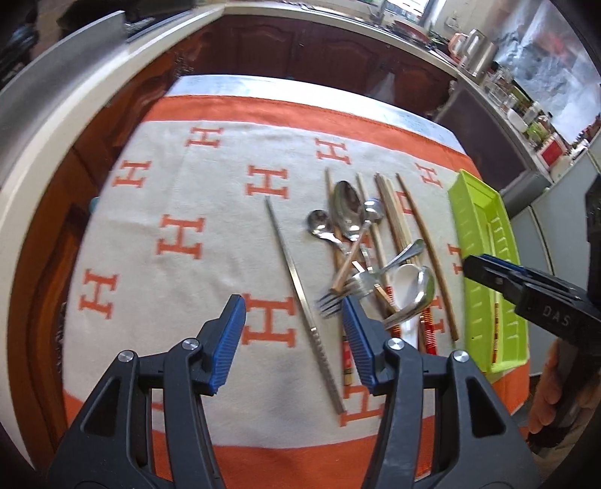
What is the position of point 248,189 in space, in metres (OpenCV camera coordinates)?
(-0.049, -0.051, 0.245)

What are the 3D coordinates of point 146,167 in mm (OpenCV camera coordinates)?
(-183, -85, 234)

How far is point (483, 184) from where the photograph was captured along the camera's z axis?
0.959 feet

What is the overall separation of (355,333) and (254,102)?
36.2 cm

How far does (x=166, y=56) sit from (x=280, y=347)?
589 millimetres

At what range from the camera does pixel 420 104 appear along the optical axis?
2.948ft

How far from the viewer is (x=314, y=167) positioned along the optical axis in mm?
278

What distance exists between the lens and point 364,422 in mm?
153

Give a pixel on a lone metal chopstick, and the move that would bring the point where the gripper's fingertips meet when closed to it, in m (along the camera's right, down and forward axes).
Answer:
(297, 286), offset (0.003, 0.010, 0.075)

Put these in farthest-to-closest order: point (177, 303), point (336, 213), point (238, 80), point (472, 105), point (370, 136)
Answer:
1. point (472, 105)
2. point (238, 80)
3. point (370, 136)
4. point (336, 213)
5. point (177, 303)

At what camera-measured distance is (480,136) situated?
655mm

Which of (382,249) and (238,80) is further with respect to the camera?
(238,80)

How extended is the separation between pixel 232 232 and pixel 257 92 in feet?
0.937

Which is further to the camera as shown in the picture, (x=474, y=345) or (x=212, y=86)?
(x=212, y=86)

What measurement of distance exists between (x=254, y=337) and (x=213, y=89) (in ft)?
1.321

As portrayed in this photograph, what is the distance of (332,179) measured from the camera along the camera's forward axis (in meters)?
0.274

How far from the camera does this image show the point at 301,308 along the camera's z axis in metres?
0.198

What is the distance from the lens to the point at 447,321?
215mm
